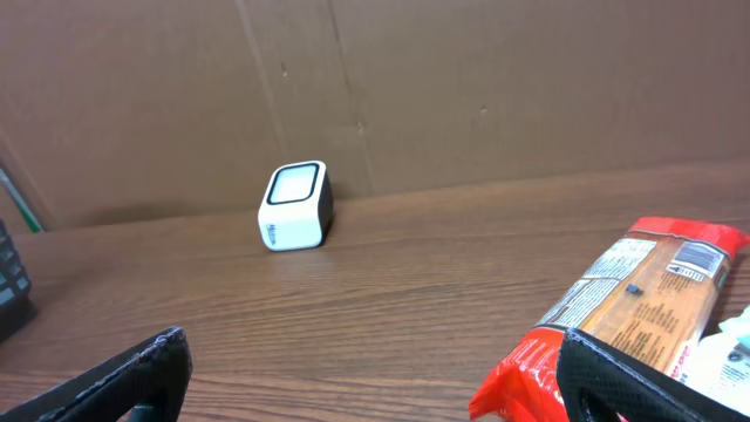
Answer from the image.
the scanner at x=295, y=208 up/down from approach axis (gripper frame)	14.4 cm down.
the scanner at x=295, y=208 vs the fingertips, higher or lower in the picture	Higher.
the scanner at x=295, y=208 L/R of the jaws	Left.
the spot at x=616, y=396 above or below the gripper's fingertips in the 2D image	Below.
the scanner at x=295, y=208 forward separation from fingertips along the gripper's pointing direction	40.3 cm.
